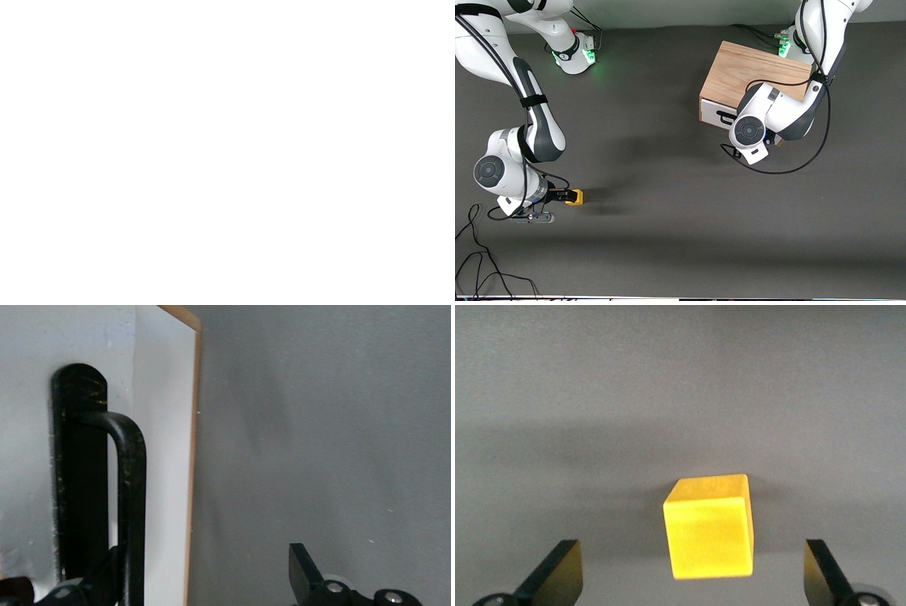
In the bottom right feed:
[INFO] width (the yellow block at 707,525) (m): 0.05
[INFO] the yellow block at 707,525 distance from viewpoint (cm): 22
